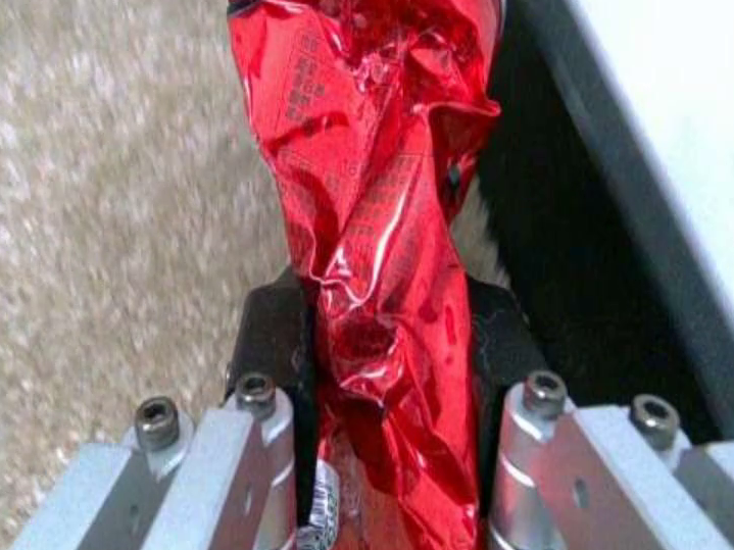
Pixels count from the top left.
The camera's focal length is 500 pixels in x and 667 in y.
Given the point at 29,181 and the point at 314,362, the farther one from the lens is the point at 29,181.
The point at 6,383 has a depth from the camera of 12 cm.
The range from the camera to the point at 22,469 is 12 cm.
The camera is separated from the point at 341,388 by 9 cm.
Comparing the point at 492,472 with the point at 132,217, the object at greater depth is the point at 132,217.
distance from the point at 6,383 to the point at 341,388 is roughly 10 cm
